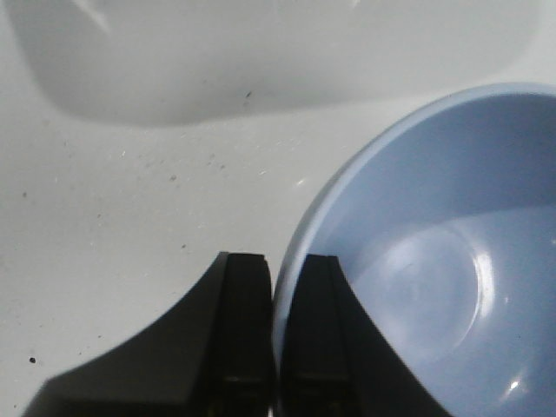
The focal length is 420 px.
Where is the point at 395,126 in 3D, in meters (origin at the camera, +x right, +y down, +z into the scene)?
(0.035, -0.019, 0.126)

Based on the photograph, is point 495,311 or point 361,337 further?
point 495,311

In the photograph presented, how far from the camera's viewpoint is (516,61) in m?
0.236

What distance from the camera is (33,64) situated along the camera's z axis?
22.1 centimetres

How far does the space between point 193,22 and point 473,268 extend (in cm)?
17.9

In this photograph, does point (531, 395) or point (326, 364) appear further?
point (531, 395)

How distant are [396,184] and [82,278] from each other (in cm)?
16.7

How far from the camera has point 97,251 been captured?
0.723ft

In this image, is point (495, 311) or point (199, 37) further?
point (199, 37)

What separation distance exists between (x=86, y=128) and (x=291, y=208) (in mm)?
114

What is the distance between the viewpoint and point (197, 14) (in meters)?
0.226

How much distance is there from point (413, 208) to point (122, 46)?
169 millimetres

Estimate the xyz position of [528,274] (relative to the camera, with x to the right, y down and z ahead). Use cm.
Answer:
(9.3, 3.2, 16.1)

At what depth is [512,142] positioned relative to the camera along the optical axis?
0.137 m

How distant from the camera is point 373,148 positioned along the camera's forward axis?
0.421 feet

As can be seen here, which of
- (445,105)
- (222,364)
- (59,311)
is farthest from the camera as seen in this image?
(59,311)

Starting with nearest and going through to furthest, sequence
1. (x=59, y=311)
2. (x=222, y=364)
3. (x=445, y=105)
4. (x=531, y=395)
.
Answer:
(x=222, y=364), (x=445, y=105), (x=531, y=395), (x=59, y=311)

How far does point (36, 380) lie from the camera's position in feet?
0.713

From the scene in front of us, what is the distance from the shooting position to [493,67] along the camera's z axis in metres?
0.235

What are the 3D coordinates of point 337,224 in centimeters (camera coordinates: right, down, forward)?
(1.9, 1.2, 13.9)

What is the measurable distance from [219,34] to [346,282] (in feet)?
0.553

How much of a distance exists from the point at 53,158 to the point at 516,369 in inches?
8.99

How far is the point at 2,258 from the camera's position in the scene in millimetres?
218
